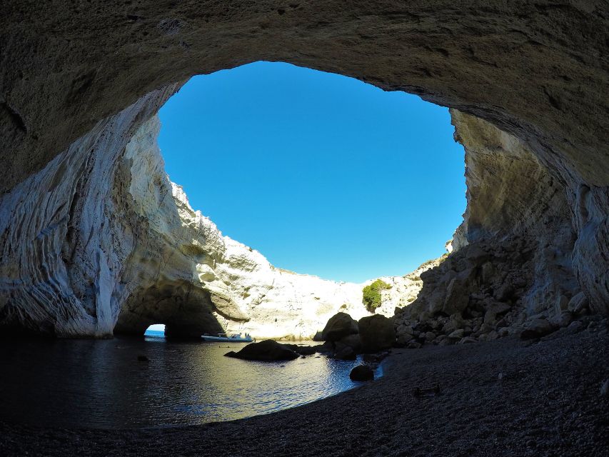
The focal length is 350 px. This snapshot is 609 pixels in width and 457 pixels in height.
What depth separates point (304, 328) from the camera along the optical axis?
46.7 m

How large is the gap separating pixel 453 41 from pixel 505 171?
20422mm

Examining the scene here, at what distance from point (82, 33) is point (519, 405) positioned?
7310 mm

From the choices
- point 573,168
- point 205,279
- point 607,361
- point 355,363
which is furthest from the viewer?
point 205,279

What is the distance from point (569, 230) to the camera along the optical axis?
1569 centimetres

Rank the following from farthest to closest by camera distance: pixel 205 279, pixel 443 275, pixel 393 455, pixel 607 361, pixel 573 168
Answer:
pixel 205 279, pixel 443 275, pixel 573 168, pixel 607 361, pixel 393 455

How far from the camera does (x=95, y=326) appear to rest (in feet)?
81.2

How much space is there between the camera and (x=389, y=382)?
9.54 meters

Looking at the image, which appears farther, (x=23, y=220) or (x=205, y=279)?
(x=205, y=279)

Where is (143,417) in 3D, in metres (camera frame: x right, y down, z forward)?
(-3.34, 3.93, 7.19)

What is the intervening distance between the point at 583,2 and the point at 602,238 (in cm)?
647

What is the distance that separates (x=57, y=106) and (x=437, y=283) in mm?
24706

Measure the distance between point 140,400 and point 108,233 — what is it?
23.2 metres

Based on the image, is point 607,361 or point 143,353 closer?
point 607,361

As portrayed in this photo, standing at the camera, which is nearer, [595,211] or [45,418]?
[45,418]

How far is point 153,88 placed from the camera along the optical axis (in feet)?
20.5

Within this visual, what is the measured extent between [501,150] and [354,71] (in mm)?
18315

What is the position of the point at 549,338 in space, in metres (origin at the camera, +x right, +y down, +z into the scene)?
(6.67, 3.01, 9.41)

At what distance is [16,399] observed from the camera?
7.25 metres

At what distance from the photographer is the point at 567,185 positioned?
9.14 m

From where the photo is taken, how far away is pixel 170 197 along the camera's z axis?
3884 centimetres

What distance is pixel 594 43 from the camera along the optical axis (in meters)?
3.52

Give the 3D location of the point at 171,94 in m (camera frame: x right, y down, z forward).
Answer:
(-6.49, -6.54, 16.89)
